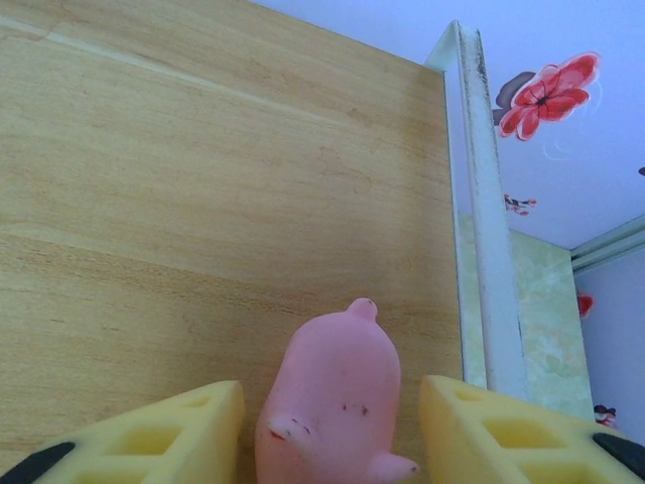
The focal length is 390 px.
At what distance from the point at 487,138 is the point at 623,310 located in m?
0.61

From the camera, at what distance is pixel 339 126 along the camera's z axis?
0.15m

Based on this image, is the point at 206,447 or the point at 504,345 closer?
the point at 206,447

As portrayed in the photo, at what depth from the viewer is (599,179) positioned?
514mm

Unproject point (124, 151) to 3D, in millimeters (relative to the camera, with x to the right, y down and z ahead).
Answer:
(-61, -28, 118)

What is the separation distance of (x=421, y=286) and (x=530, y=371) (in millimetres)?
503

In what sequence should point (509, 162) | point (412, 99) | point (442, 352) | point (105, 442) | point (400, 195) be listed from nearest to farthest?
point (105, 442), point (442, 352), point (400, 195), point (412, 99), point (509, 162)

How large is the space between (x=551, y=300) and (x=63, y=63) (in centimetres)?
66.2

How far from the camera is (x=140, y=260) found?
10.7 cm

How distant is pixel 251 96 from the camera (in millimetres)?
143

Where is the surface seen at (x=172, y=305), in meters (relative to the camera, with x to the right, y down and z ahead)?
(-0.041, 0.017, 0.104)

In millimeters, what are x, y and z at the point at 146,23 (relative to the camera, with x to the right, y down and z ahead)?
(-65, -80, 141)

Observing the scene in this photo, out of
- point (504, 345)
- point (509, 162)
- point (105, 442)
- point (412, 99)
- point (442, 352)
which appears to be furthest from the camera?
point (509, 162)

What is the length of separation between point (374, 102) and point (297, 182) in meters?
0.06

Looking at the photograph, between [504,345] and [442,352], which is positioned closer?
[504,345]

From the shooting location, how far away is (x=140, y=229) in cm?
11.0

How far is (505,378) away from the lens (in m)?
0.10

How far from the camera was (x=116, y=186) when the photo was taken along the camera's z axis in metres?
0.11

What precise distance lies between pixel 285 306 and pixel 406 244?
49 mm

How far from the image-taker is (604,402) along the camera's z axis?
0.57m

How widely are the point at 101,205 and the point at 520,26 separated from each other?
0.40 metres

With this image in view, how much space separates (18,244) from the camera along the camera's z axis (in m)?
0.10
